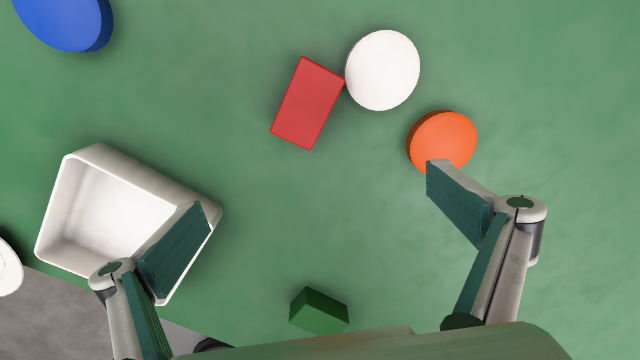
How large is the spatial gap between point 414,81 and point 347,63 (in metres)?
0.056

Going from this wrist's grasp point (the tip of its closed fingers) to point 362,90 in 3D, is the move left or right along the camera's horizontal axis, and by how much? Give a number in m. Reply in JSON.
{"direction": "right", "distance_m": 0.039}

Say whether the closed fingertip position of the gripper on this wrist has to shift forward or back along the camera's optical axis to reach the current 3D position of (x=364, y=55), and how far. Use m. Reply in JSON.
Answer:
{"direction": "forward", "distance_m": 0.032}

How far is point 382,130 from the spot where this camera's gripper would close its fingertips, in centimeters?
11.2

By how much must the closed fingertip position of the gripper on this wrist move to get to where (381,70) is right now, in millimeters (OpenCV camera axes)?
(53, -97, 37)

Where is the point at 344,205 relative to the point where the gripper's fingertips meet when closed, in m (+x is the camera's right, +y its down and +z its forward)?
(0.030, 0.016, 0.106)

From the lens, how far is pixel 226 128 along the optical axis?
24.1 centimetres

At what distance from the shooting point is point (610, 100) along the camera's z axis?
23.9 centimetres

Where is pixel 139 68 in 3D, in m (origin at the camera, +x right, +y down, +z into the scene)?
(-0.149, -0.092, 0.219)

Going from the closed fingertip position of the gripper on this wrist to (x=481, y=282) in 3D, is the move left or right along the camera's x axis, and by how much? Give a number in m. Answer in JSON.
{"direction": "right", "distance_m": 0.051}

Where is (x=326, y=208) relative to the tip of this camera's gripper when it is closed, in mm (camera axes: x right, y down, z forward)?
(11, 19, 107)

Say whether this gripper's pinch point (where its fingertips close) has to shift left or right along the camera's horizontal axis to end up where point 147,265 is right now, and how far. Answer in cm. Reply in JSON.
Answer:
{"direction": "left", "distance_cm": 7.4}

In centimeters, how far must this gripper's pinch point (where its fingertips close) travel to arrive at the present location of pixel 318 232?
12.9

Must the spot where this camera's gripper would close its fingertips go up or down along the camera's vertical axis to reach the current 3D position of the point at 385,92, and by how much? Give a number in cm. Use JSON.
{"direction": "up", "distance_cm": 8.2}

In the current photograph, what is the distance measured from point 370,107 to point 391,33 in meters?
0.056

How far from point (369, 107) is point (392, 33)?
5.6cm

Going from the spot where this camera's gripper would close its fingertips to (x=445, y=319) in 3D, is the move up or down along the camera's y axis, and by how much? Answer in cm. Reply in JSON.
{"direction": "down", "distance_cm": 1.7}

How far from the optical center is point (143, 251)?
126 millimetres

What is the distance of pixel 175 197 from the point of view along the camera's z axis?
0.241m

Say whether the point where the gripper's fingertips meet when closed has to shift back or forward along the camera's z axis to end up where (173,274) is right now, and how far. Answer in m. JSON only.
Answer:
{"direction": "back", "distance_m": 0.037}
